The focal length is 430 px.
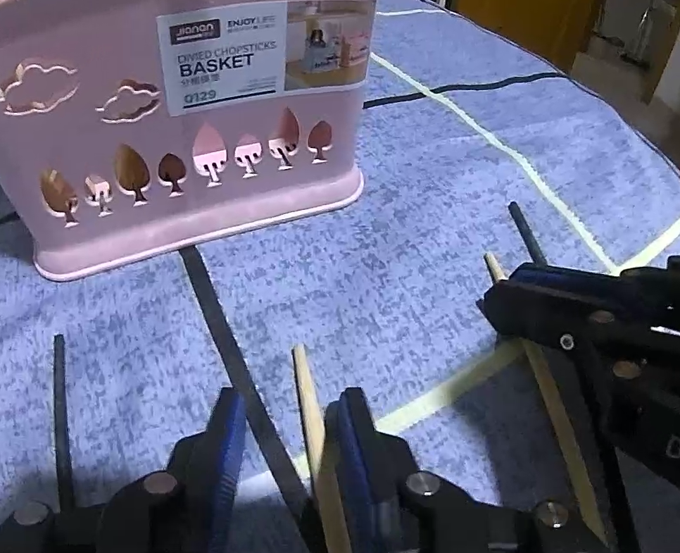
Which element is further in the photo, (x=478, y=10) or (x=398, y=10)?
(x=478, y=10)

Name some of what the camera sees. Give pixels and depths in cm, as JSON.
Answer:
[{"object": "pink basket", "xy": [173, 137], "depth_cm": 12.9}]

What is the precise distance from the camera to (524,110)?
25.4 centimetres

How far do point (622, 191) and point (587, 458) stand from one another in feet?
0.550

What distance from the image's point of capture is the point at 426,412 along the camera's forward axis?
0.128 metres

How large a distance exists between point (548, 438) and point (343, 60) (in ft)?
0.468

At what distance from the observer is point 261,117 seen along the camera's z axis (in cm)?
13.8

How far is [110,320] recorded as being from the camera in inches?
5.30

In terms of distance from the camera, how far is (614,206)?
0.205 meters

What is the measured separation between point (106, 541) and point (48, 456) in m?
0.070

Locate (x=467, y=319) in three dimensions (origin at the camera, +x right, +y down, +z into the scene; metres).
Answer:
(0.046, 0.015, 0.151)

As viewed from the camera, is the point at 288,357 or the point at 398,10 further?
the point at 398,10

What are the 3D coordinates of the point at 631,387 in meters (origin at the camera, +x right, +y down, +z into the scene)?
(0.066, 0.024, 0.078)

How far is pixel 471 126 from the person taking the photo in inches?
9.07

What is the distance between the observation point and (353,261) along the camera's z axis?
16.2 centimetres

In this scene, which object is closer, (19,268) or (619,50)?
(19,268)

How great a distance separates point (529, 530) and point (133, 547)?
73 mm

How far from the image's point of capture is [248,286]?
0.491ft
